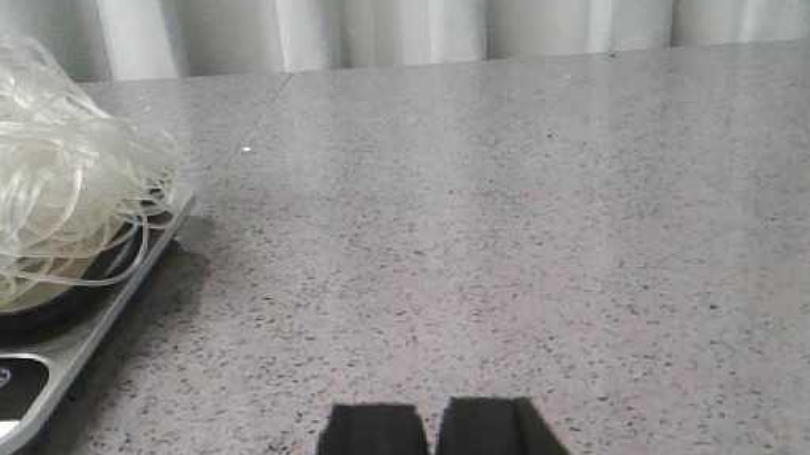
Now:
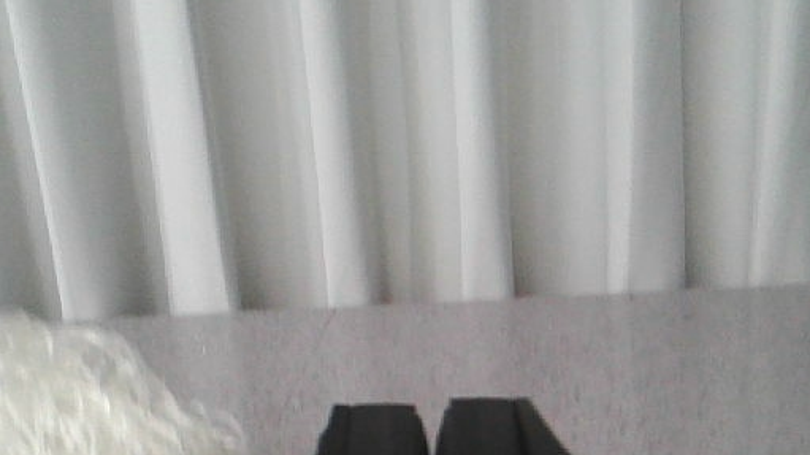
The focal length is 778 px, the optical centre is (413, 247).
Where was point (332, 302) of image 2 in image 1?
[289, 67]
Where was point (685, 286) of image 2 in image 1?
[670, 44]
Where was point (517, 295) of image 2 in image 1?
[490, 57]
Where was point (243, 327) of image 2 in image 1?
[191, 89]
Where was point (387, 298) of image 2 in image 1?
[349, 64]
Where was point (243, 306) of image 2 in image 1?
[191, 73]
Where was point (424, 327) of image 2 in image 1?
[388, 86]
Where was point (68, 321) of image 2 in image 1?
hidden
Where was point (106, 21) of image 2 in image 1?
out of view
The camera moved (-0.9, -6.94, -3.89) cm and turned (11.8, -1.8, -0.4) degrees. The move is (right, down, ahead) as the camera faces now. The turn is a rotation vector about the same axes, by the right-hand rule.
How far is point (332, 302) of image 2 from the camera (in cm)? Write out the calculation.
Match in image 1: (289, 67)
Lens distortion: small
Without the rotation = (289, 67) rotated by (-11.8, 1.8, 0.4) degrees = (318, 230)
Disparity in y = 230 - 302 = -72 px
Pixels from centre = 230 - 247 = -17 px
Depth = (focal length × move down - pixels from centre × move ahead) / disparity = (778 × (-6.94) - (-17) × (-3.89)) / (-72) = (-5399.32 - 66.13) / (-72) = -5465.45 / (-72) = 75.9 cm
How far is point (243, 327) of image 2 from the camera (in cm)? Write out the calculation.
Match in image 1: (191, 89)
Lens distortion: small
Without the rotation = (191, 89) rotated by (-11.8, 1.8, 0.4) degrees = (222, 251)
Disparity in y = 251 - 327 = -76 px
Pixels from centre = 251 - 247 = 4 px
Depth = (focal length × move down - pixels from centre × move ahead) / disparity = (778 × (-6.94) - 4 × (-3.89)) / (-76) = (-5399.32 - (-15.56)) / (-76) = -5383.76 / (-76) = 70.8 cm
